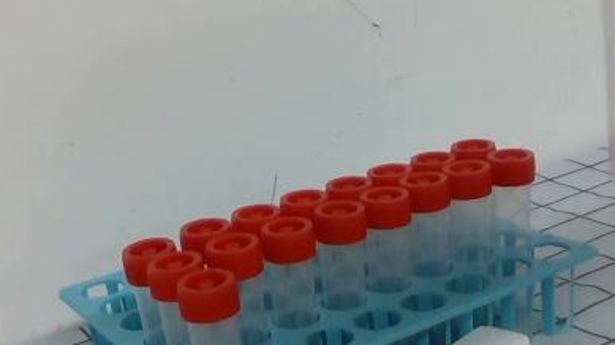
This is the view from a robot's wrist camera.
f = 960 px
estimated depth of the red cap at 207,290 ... 17.7 inches
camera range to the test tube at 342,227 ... 20.6 inches
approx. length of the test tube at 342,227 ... 2.4 inches
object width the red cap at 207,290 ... 1.1 inches
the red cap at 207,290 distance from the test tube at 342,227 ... 4.2 inches
